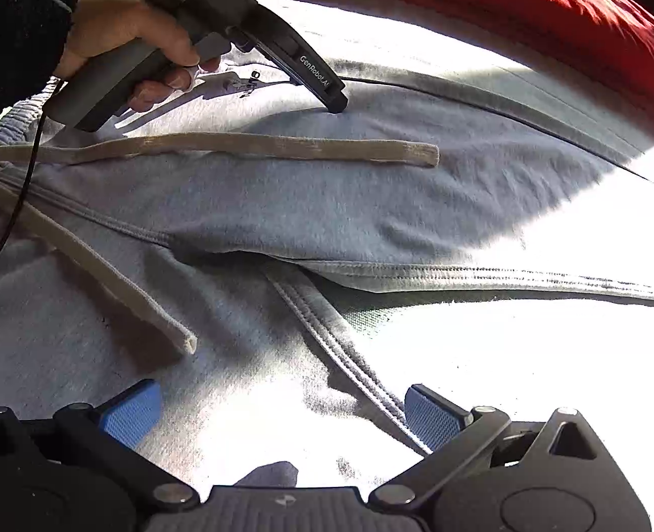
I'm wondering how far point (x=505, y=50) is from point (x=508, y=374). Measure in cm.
45
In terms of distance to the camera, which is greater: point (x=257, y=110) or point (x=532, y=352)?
point (x=257, y=110)
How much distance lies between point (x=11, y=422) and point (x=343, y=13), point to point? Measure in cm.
52
